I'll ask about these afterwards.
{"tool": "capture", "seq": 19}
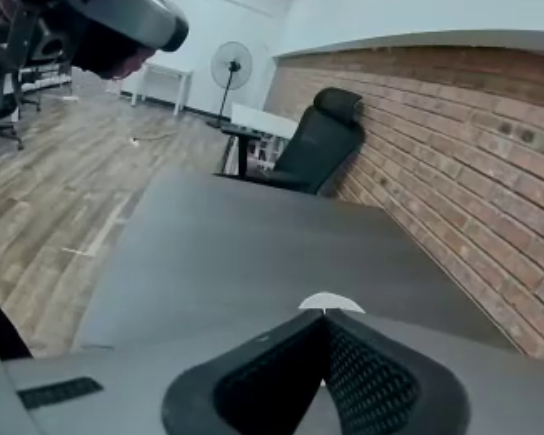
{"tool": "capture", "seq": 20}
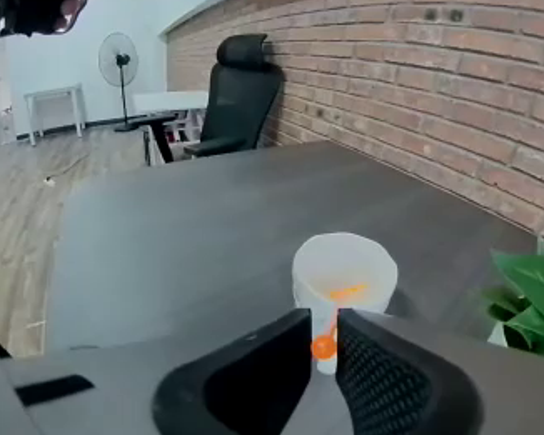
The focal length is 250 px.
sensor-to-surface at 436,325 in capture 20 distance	10.1 inches
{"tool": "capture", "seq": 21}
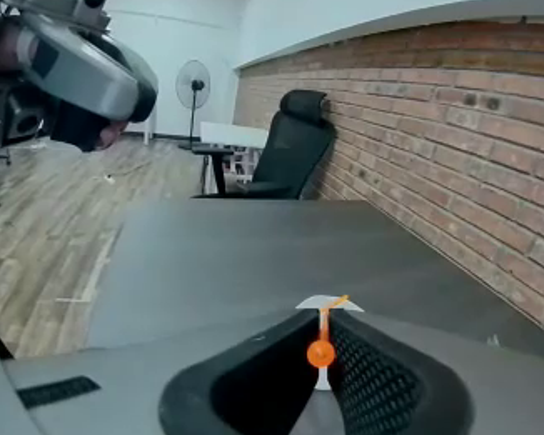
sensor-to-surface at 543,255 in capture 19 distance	14.1 inches
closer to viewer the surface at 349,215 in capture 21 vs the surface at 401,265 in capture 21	The surface at 401,265 in capture 21
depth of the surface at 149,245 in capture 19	17.9 inches
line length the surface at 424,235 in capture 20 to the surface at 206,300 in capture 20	14.6 inches
